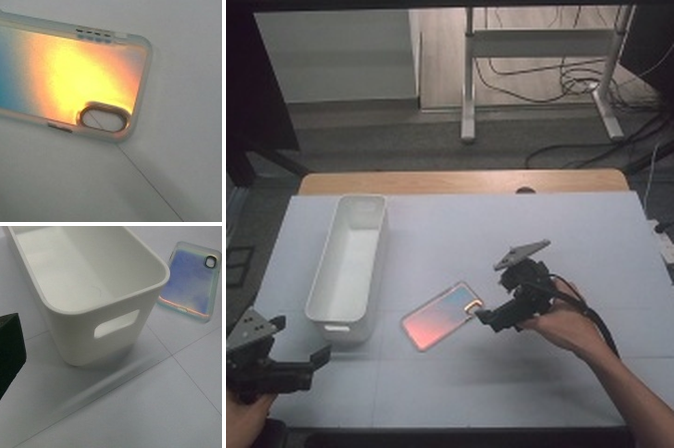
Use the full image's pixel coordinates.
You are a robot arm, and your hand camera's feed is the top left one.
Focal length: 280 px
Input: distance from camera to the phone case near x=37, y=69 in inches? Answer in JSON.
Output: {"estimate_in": 7}
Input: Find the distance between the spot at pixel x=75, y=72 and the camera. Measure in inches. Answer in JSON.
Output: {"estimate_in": 7}
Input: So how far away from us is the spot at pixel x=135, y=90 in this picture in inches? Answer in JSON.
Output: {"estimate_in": 7}
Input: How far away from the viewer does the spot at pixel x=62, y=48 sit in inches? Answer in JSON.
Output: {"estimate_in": 8}
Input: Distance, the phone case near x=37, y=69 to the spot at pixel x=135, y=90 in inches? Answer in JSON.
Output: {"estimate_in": 3}
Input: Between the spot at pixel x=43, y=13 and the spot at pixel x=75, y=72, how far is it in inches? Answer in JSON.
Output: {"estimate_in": 2}
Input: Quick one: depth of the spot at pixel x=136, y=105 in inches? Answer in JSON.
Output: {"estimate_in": 7}
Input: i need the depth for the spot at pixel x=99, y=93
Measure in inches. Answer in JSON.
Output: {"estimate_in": 7}
